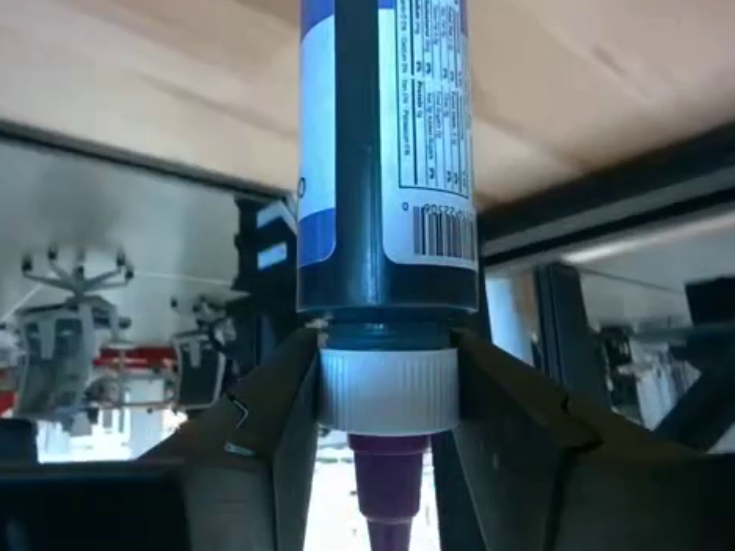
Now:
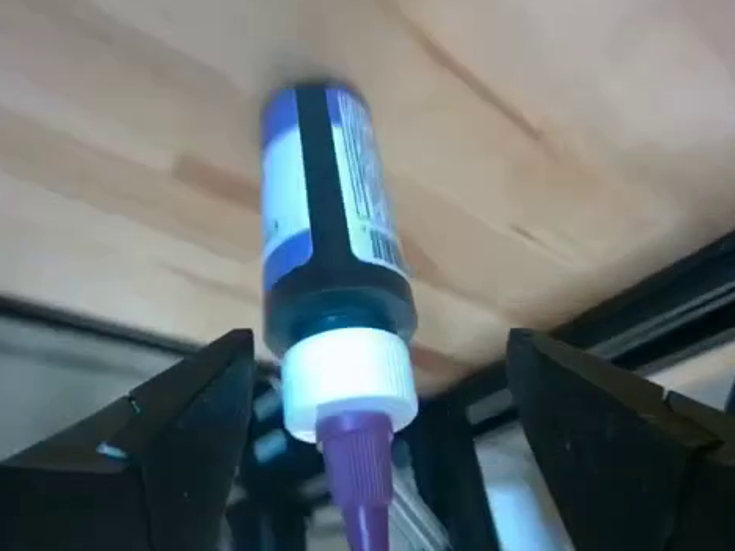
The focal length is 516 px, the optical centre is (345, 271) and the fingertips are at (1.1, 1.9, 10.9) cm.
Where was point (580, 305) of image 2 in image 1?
[640, 146]
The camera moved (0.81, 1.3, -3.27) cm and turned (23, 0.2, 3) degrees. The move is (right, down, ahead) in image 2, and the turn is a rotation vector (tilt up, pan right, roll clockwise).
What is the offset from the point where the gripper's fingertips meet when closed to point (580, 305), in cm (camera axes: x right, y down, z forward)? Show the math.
In image 1: (640, 146)
Lens distortion: small
Without the rotation = (640, 146) rotated by (-23, -0.2, -3) degrees = (630, 341)
Parallax in x = 630 - 580 = 50 px
Pixels from centre = 630 - 345 = 285 px
Depth = (focal length * move right - pixels from centre * move ahead) / parallax = (516 * 0.81 - 285 * (-3.27)) / 50 = (417.96 - (-931.95)) / 50 = 1349.91 / 50 = 27.0 cm
Right of the camera = (x - centre x) * depth / focal length = (580 - 345) * 27.0 / 516 = 12.3 cm
Down from the camera = (y - centre y) * depth / focal length = (305 - 271) * 27.0 / 516 = 1.8 cm
Offset = (right, down, depth) - fingertips = (12.3, 1.8, 27.0) - (1.1, 1.9, 10.9) = (11.2, -0.1, 16.1) cm
Would the fingertips close on that exact spot? no
